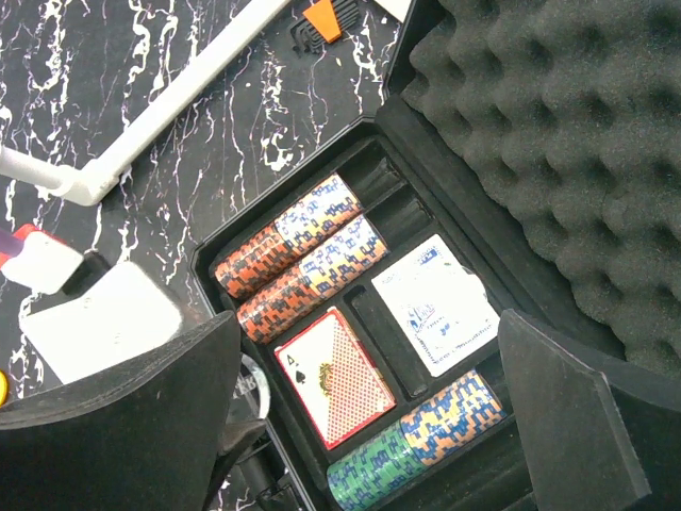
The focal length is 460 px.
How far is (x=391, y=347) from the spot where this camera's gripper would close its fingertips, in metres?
0.23

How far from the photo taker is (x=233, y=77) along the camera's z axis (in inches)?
19.90

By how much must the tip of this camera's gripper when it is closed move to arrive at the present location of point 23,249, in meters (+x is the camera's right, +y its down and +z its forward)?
(-0.120, -0.023, 0.020)

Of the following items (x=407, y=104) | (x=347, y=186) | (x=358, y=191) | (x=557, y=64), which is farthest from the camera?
(x=358, y=191)

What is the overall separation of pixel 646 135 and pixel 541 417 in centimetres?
18.4

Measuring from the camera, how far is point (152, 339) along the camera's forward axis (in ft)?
0.57

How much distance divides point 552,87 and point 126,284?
23.8 cm

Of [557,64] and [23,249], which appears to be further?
[557,64]

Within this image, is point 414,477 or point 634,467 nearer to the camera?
point 634,467

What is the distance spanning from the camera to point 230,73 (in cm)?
50.8

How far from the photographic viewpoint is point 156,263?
0.49m

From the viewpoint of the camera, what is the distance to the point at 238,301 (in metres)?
0.41

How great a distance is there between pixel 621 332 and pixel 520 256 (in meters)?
0.08

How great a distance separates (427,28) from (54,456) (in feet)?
1.09

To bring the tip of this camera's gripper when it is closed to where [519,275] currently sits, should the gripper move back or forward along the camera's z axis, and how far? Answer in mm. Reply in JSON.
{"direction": "forward", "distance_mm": 147}

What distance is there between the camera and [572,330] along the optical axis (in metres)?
0.27

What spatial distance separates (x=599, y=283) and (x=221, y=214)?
1.141 feet

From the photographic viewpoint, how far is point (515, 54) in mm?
271

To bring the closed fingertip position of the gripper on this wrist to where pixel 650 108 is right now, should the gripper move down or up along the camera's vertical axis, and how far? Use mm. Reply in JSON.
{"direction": "up", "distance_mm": 94}

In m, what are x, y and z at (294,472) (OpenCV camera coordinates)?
(-0.033, 0.158, 0.338)

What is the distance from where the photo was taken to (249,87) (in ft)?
1.62

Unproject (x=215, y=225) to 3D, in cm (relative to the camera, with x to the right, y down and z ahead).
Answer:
(-12.4, -3.0, 47.3)

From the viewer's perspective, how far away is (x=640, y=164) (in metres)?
0.23

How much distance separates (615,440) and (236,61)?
1.710 feet

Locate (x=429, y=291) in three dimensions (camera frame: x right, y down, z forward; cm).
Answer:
(6.9, 2.8, 35.2)

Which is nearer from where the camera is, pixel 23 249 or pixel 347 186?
pixel 23 249

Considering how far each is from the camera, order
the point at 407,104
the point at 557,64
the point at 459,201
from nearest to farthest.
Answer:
the point at 557,64
the point at 459,201
the point at 407,104
